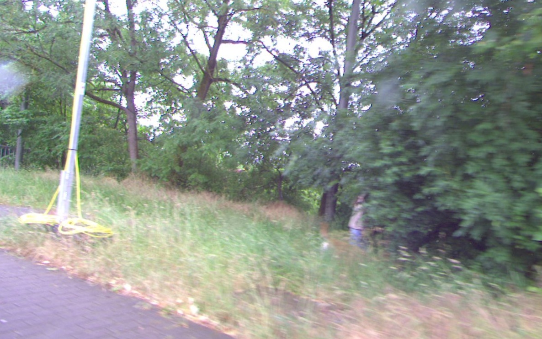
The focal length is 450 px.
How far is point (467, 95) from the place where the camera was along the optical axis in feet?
13.2

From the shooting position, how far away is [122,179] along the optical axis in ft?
53.8

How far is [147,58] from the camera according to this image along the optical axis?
42.1 feet

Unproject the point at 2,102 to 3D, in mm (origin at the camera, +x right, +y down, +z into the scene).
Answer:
(-11625, -2793, 21803)

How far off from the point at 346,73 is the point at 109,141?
45.4 feet

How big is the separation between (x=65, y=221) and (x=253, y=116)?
10827 mm

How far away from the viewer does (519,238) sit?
3.73m

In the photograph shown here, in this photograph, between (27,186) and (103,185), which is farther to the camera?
(103,185)

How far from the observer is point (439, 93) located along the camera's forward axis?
4.06 metres

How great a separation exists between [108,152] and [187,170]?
8.69 feet

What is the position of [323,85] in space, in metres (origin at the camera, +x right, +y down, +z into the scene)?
(1.71, -2.55, 14.31)

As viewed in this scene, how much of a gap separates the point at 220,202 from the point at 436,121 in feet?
31.4

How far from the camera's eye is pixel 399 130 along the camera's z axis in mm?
4855

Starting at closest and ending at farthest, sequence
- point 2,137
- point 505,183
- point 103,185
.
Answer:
point 505,183 < point 103,185 < point 2,137

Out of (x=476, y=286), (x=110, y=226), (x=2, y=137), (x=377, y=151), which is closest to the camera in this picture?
(x=377, y=151)

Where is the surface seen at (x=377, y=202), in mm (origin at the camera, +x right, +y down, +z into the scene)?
(1480, 438, 6115)

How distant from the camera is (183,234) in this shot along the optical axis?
641 cm

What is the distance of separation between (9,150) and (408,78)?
2200 cm

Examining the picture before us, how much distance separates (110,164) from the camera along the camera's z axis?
16169 mm

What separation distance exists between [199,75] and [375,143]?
1365 cm

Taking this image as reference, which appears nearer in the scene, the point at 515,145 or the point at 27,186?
the point at 515,145

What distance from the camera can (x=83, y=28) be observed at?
642 centimetres

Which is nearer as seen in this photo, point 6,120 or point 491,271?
point 491,271
